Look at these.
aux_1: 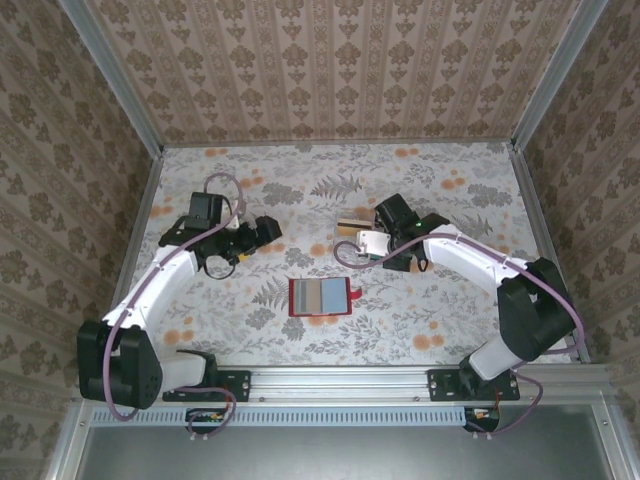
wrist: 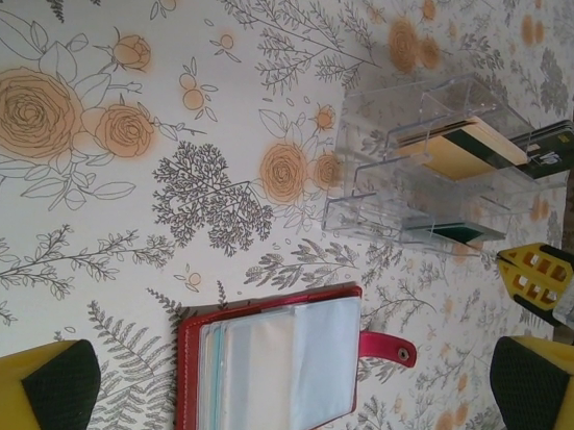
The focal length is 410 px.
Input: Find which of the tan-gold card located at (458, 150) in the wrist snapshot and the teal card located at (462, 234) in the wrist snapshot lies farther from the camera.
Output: the teal card
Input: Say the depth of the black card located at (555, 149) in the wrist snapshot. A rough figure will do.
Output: about 31 centimetres
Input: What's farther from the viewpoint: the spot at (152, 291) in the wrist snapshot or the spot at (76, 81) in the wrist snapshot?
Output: the spot at (152, 291) in the wrist snapshot
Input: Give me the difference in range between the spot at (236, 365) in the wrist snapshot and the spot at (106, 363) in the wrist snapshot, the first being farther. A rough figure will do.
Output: about 4 centimetres
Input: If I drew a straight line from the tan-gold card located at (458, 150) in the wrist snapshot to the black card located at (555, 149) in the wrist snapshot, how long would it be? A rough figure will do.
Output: about 11 centimetres
